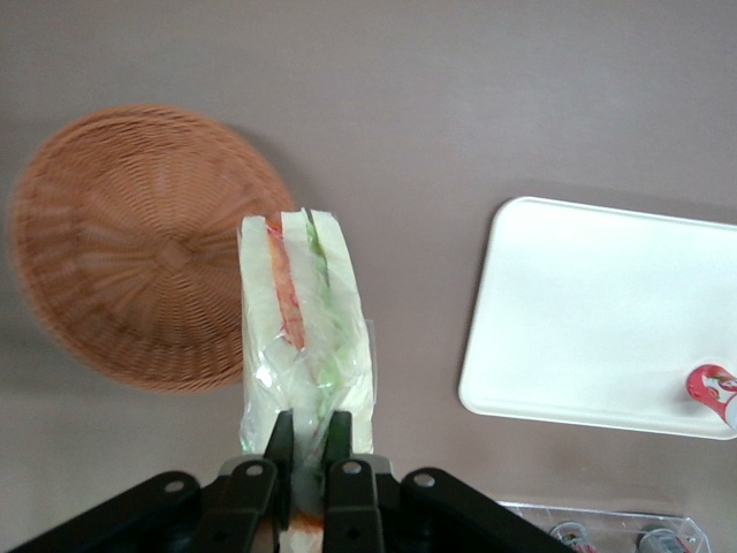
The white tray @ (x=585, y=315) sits 52.5 centimeters from the camera.
